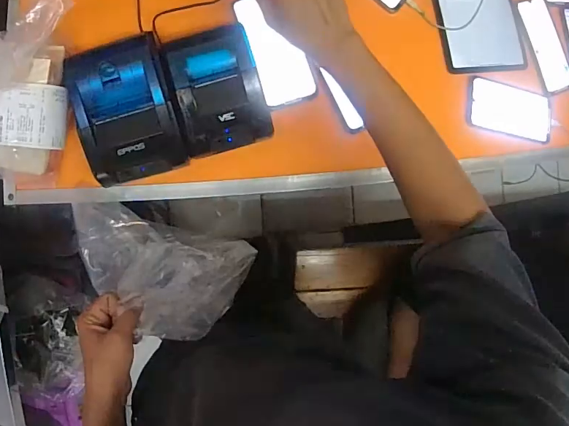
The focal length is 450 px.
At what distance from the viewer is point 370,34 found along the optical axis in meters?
0.61

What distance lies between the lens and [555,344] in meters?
0.26

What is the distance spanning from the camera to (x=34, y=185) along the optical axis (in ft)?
1.85

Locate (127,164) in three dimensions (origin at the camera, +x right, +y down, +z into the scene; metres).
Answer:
(-0.196, -0.059, 0.537)

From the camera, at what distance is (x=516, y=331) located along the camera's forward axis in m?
0.28

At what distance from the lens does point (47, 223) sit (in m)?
1.13

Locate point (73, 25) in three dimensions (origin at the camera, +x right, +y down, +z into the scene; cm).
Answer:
(-29.9, -26.5, 55.3)

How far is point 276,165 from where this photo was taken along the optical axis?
2.835 feet

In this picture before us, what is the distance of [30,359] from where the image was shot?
2.883ft

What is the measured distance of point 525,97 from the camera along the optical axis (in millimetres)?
648

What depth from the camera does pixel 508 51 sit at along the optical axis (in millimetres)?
643
